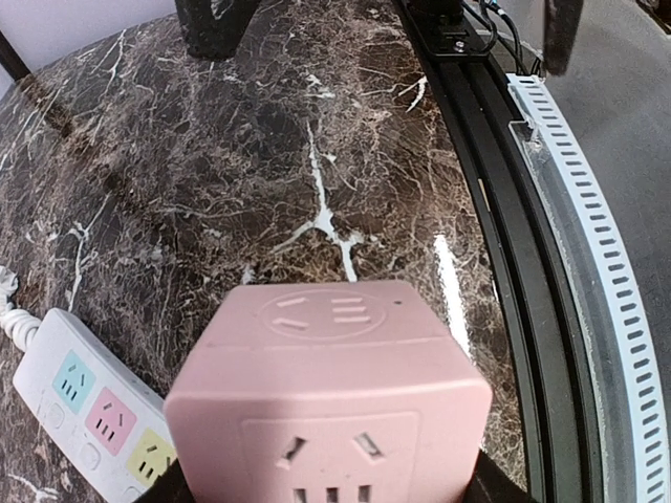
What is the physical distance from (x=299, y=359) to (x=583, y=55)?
491 millimetres

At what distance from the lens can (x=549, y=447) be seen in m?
0.174

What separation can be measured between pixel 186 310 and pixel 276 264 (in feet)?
0.238

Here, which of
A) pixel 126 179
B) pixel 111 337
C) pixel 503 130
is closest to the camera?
pixel 111 337

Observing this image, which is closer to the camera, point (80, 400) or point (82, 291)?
point (80, 400)

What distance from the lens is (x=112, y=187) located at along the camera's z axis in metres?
0.295

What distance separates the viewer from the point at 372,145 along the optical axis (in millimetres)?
282

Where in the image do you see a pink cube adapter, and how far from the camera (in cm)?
(330, 377), 5.8 cm

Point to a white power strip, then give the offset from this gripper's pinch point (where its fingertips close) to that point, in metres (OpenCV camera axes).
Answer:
[89, 414], offset (-0.156, 0.050, 0.089)

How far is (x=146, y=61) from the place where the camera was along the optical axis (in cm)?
38.4

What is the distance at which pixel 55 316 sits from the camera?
0.212 meters

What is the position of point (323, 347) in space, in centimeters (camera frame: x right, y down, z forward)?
(-0.1, 1.8, 6.8)

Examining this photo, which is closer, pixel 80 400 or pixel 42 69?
pixel 80 400

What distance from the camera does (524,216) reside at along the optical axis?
24.2cm

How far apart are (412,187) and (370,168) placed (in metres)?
0.036

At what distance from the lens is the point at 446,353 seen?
0.207 ft

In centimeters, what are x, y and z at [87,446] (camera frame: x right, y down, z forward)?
(-15.4, 12.5, 17.3)

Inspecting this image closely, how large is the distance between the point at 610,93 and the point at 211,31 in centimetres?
42.2

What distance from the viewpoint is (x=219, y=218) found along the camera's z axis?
0.876ft
